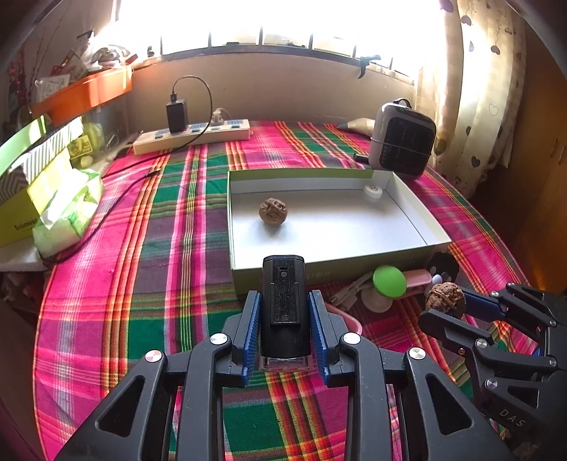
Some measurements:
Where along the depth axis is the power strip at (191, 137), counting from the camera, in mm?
Estimated at 374 mm.

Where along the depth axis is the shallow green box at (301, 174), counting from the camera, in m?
It's about 0.27 m away.

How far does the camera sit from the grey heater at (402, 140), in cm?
I'd estimate 30 cm.

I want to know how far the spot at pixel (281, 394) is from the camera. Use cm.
Close to 13 cm.

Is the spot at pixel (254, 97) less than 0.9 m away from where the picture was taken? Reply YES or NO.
YES

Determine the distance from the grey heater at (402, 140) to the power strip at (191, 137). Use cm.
Approximately 39 cm.

